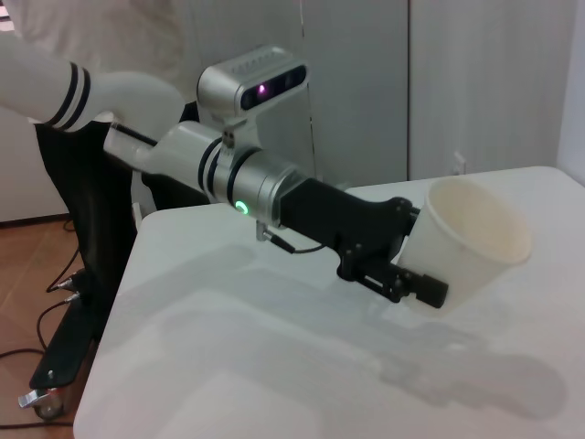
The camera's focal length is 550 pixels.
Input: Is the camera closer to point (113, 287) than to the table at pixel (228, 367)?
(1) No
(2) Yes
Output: (1) No
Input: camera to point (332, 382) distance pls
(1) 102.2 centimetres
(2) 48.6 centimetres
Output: (2) 48.6 centimetres
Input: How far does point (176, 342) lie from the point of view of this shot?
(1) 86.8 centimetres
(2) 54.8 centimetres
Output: (2) 54.8 centimetres
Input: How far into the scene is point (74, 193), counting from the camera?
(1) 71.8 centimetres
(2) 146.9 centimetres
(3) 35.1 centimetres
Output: (2) 146.9 centimetres
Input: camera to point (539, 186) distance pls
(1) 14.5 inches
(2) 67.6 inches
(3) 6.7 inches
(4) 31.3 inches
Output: (4) 31.3 inches
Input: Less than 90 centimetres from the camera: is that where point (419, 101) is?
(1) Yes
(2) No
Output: (2) No
